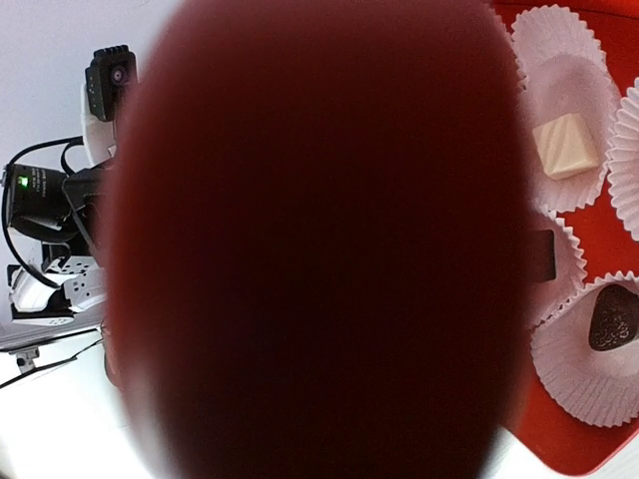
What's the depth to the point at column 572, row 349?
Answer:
13.4 cm
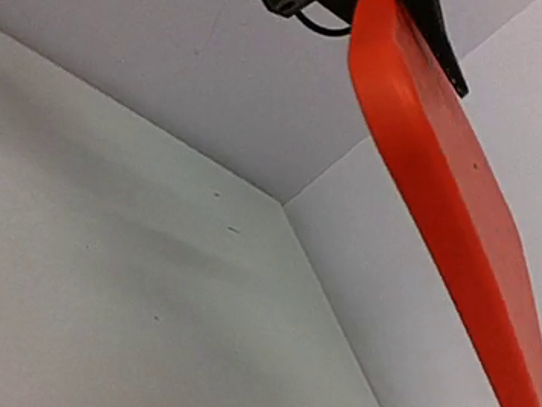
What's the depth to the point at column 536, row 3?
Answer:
78.8 cm
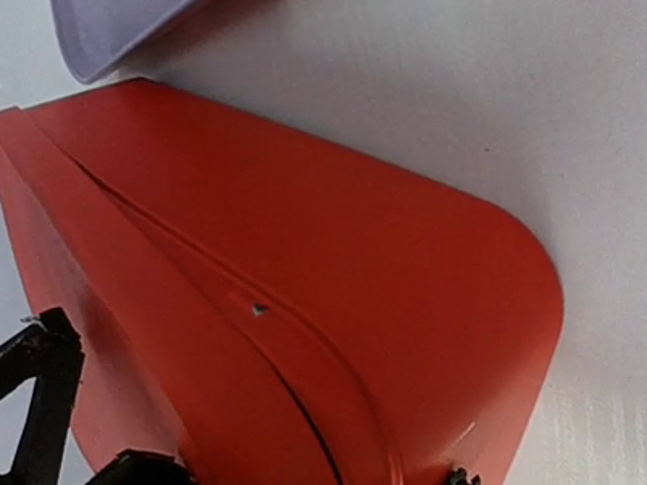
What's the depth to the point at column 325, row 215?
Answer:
10.0 cm
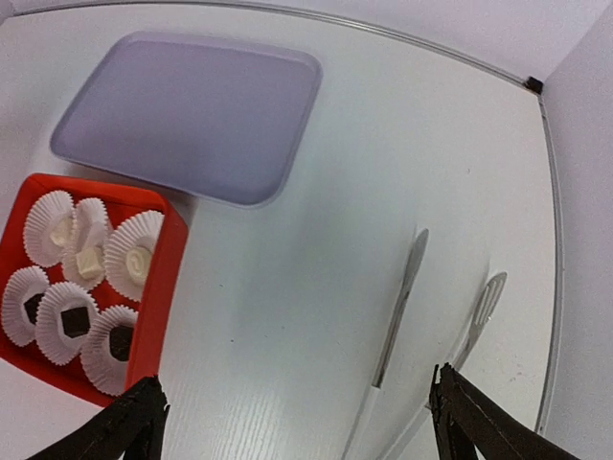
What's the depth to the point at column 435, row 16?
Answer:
39.8 cm
